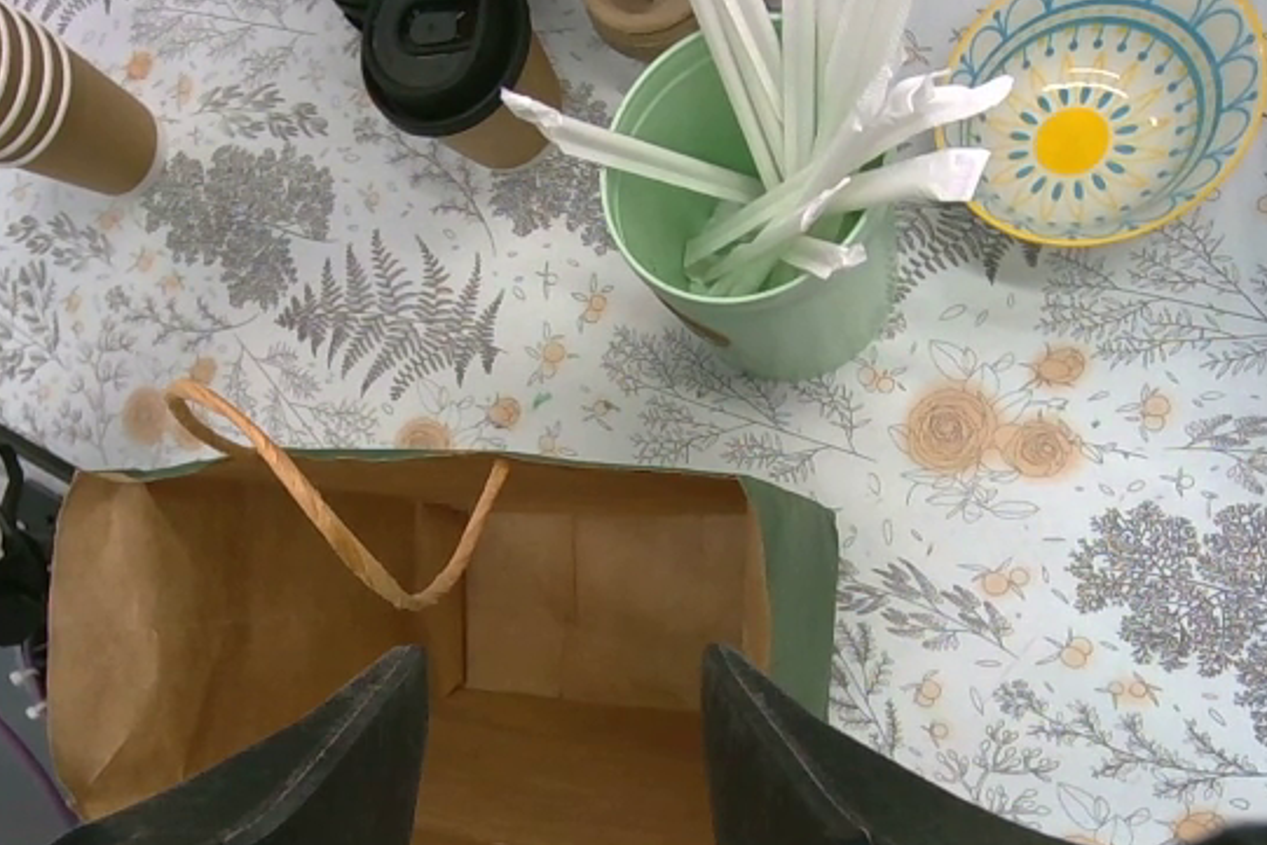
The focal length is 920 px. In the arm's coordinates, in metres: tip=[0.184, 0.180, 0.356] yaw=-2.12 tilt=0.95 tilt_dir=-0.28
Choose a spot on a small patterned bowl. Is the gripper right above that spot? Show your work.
Small patterned bowl: pixel (1134, 111)
Where the gripper would land: (807, 606)
Gap right in the image ≈ 0.149 m
Gap up in the image ≈ 0.225 m
Image right, in the arm's axes = (cos(yaw), sin(yaw)) = (cos(-2.12), sin(-2.12)) = (-0.522, -0.853)
Image up, in the arm's axes = (-sin(yaw), cos(yaw)) = (0.853, -0.522)
Move = gap right × image right + gap up × image up = 0.149 × (-0.522, -0.853) + 0.225 × (0.853, -0.522) = (0.114, -0.245) m
New position = tip + move = (0.184, 0.180) + (0.114, -0.245) = (0.298, -0.065) m
Distance to move = √(0.114² + (-0.245)²) = 0.270 m
Lined up (within 0.02 m)? 0.270 ≥ 0.02, so no
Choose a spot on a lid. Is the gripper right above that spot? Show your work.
Lid: pixel (446, 40)
Where the gripper would land: (807, 606)
Gap right in the image ≈ -0.148 m
Gap up in the image ≈ 0.265 m
Image right, in the arm's axes = (cos(yaw), sin(yaw)) = (cos(-2.12), sin(-2.12)) = (-0.522, -0.853)
Image up, in the arm's axes = (-sin(yaw), cos(yaw)) = (0.853, -0.522)
Move = gap right × image right + gap up × image up = -0.148 × (-0.522, -0.853) + 0.265 × (0.853, -0.522) = (0.303, -0.012) m
New position = tip + move = (0.184, 0.180) + (0.303, -0.012) = (0.487, 0.168) m
Distance to move = √(0.303² + (-0.012)²) = 0.303 m
Lined up (within 0.02 m)? 0.303 ≥ 0.02, so no
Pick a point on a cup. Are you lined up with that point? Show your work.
Cup: pixel (806, 326)
Where the gripper would land: (807, 606)
Gap right in the image ≈ 0.013 m
Gap up in the image ≈ 0.116 m
Image right, in the arm's axes = (cos(yaw), sin(yaw)) = (cos(-2.12), sin(-2.12)) = (-0.522, -0.853)
Image up, in the arm's axes = (-sin(yaw), cos(yaw)) = (0.853, -0.522)
Move = gap right × image right + gap up × image up = 0.013 × (-0.522, -0.853) + 0.116 × (0.853, -0.522) = (0.092, -0.072) m
New position = tip + move = (0.184, 0.180) + (0.092, -0.072) = (0.276, 0.108) m
Distance to move = √(0.092² + (-0.072)²) = 0.117 m
Lined up (within 0.02 m)? 0.117 ≥ 0.02, so no
